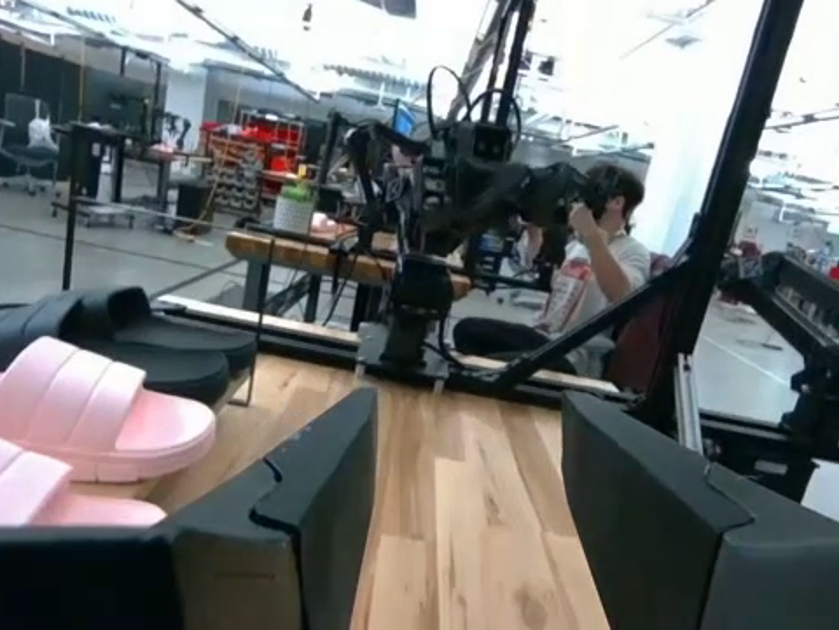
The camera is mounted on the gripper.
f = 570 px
Along the gripper's pointing direction, the textured strap at [63, 396] lies ahead of the fingertips by 20.9 cm.
The sideways correction needed to align the end effector with the textured strap at [63, 396] is 23.2 cm to the left.
